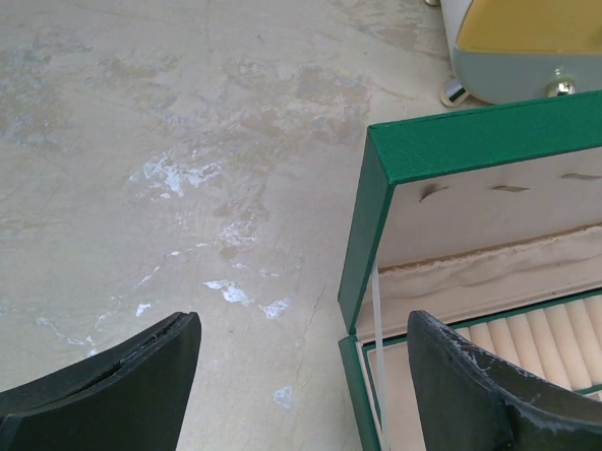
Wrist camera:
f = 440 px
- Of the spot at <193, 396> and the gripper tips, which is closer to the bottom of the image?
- The spot at <193, 396> is nearer the bottom of the image than the gripper tips.
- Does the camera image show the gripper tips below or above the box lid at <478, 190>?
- The gripper tips appear below the box lid at <478, 190> in the camera image.
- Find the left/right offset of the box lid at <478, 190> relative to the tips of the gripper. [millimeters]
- Roughly 83mm right.
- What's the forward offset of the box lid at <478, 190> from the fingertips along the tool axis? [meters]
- The box lid at <478, 190>: 0.083m.
